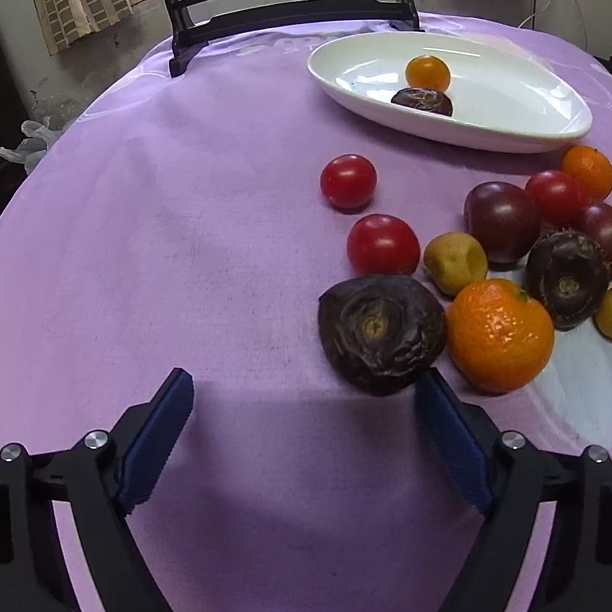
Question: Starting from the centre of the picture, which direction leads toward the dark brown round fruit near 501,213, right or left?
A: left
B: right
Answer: B: right

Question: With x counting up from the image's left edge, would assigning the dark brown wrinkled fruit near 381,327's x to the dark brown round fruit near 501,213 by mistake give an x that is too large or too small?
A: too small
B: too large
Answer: A: too small

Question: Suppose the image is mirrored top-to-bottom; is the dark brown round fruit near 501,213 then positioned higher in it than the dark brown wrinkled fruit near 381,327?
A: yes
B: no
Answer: B: no

